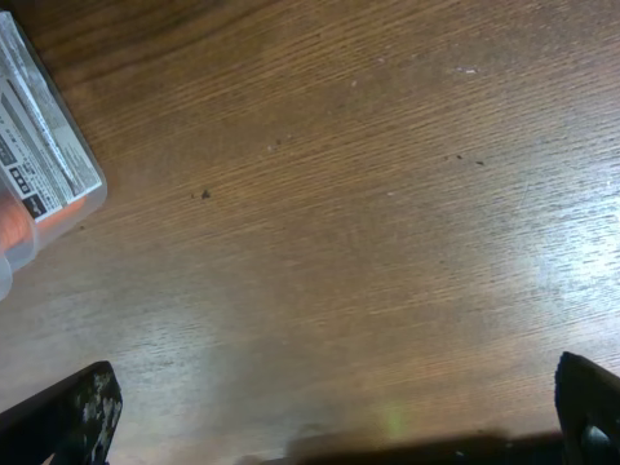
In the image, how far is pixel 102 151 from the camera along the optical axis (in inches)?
9.55

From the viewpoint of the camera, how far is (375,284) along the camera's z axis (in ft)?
0.827

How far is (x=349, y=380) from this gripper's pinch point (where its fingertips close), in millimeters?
205

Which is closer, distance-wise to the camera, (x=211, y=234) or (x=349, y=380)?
(x=211, y=234)

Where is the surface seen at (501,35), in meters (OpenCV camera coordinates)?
(0.087, -0.090, 0.187)

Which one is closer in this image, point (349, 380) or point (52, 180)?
point (52, 180)

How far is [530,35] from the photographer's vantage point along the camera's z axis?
0.185 metres

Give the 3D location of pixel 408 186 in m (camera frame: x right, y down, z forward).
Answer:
(0.053, -0.025, 0.223)

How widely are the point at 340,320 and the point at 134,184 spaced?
150mm

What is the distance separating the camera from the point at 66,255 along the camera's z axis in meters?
0.279

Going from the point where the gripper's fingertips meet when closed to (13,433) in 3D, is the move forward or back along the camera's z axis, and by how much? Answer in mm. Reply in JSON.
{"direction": "back", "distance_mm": 32}

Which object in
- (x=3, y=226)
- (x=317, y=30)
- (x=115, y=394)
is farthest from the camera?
(x=317, y=30)

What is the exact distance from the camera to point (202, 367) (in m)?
0.304

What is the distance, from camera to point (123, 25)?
0.211 metres

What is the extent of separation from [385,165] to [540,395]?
18.6 centimetres

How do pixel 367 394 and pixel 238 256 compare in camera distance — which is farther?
pixel 367 394

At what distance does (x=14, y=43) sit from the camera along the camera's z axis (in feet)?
0.675

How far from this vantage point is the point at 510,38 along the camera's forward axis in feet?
0.612

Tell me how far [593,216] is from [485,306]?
7.6 centimetres

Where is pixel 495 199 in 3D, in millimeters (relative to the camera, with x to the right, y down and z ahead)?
(98, -17, 219)

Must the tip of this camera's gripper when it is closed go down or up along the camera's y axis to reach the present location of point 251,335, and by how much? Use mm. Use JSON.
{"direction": "down", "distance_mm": 35}

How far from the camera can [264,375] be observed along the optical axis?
0.977ft

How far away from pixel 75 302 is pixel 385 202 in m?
0.226

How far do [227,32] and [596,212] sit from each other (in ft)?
0.685

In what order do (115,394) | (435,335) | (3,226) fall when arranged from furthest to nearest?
(435,335) → (3,226) → (115,394)

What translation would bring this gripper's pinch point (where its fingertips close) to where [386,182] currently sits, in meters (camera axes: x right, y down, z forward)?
(0.039, -0.061, 0.129)

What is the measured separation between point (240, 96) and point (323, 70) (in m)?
0.045
